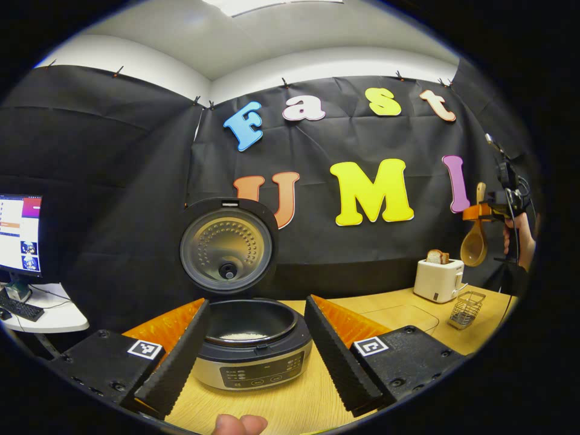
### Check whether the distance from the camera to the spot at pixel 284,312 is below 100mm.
no

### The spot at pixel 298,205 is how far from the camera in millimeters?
786

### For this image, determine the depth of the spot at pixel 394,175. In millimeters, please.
669

